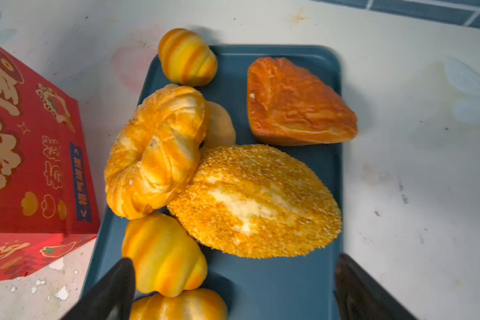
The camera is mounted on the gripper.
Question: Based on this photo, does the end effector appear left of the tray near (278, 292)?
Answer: Yes

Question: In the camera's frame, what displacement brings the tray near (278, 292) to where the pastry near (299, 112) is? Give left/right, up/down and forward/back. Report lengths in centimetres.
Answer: Right: 2.5 centimetres / up: 17.0 centimetres / forward: 1.5 centimetres

